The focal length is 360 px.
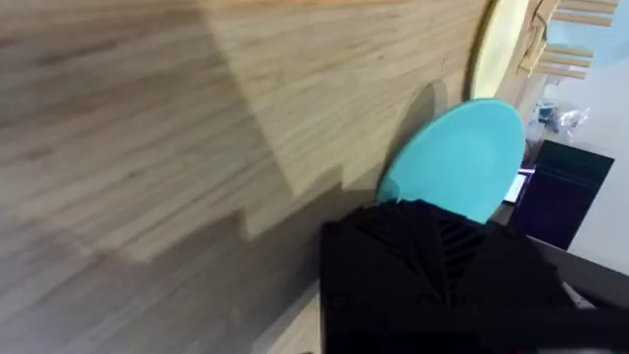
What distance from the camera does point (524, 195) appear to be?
2.352m

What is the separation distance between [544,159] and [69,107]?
104.53 inches

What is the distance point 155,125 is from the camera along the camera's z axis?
7.5 cm

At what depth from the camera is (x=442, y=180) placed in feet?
0.679

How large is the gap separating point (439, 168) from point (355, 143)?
71 mm

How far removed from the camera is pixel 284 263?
0.142 m

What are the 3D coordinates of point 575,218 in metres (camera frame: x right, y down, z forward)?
(1.621, 0.256, 2.250)

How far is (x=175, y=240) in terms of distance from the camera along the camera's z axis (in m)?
0.091

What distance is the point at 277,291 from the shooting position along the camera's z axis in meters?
0.146

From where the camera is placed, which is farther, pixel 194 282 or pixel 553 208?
pixel 553 208

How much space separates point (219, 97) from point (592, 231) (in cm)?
285.4

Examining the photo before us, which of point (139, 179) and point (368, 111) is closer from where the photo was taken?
point (139, 179)

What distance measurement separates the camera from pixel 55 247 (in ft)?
0.219

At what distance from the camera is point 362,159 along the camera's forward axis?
0.167 m

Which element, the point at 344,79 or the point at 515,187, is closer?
the point at 344,79

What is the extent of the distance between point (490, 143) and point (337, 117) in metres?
0.117

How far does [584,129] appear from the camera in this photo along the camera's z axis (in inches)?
84.46

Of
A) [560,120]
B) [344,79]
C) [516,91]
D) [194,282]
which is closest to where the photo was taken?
[194,282]

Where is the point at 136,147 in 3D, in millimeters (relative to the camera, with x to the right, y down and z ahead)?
(-36, -6, 73)

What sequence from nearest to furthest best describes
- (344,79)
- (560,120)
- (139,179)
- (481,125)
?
1. (139,179)
2. (344,79)
3. (481,125)
4. (560,120)

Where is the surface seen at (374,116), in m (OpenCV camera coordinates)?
(0.027, -0.027, 0.162)

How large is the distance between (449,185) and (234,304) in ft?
0.471

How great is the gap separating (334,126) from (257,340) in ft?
0.302
